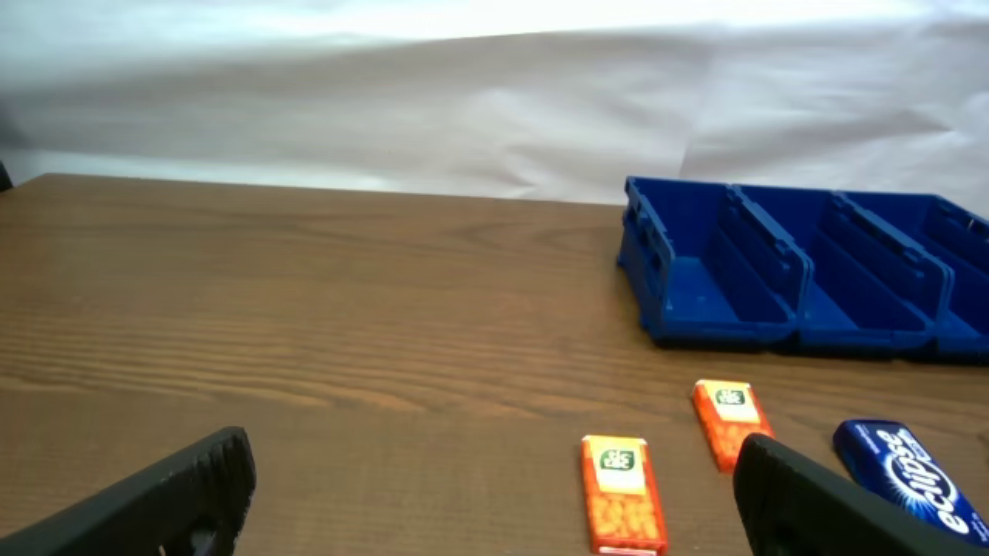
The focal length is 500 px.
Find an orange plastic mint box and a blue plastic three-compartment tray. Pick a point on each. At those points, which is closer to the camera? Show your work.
Orange plastic mint box: at (626, 519), depth ≈ 25.5 cm
Blue plastic three-compartment tray: at (784, 267), depth ≈ 36.6 cm
Depths: 25.5 < 36.6
Closer: orange plastic mint box
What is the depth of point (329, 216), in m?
0.562
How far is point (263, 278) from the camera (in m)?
0.451
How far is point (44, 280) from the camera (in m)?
0.434
